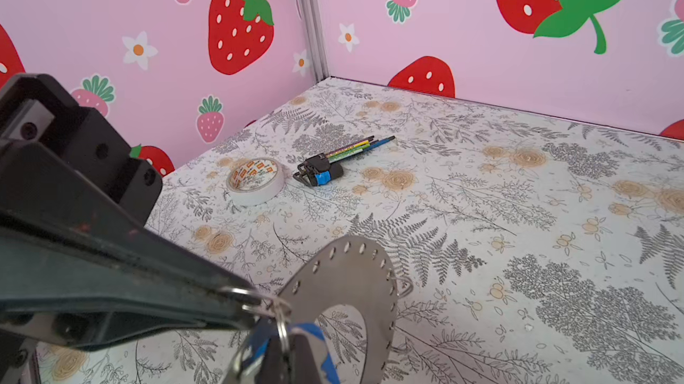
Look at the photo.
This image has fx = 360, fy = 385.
The width of the pale tape roll is 0.09 metres.
Looking through the camera, the pale tape roll is about 0.56 metres away.
